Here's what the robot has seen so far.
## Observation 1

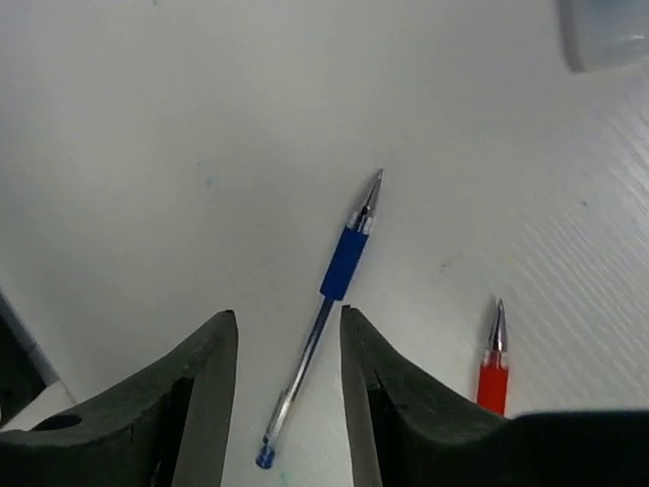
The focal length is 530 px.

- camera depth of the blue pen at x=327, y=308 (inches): 8.3
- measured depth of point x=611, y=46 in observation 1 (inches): 6.8
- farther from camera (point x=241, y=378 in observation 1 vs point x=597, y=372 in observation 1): point x=241, y=378 in observation 1
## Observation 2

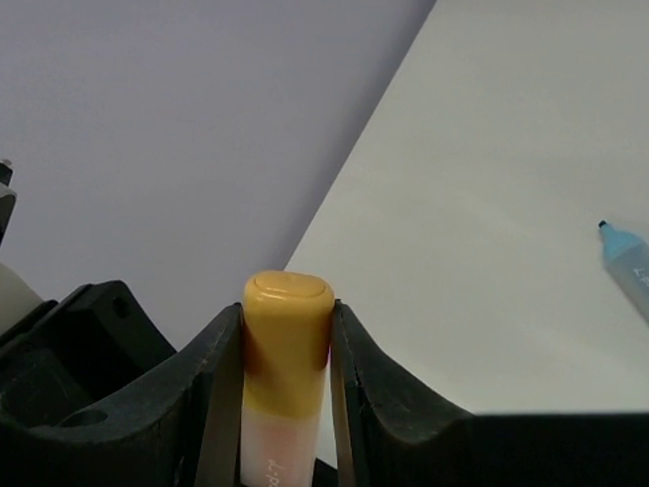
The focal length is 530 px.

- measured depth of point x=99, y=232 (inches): 20.7
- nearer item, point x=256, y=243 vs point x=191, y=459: point x=191, y=459
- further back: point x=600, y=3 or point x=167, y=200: point x=167, y=200
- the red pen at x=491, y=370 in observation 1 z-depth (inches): 7.7
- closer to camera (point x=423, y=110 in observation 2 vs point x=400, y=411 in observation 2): point x=400, y=411 in observation 2
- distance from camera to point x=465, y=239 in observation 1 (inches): 7.8
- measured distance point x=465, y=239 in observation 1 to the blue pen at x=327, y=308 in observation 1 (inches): 2.4
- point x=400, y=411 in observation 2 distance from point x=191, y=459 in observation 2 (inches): 1.2
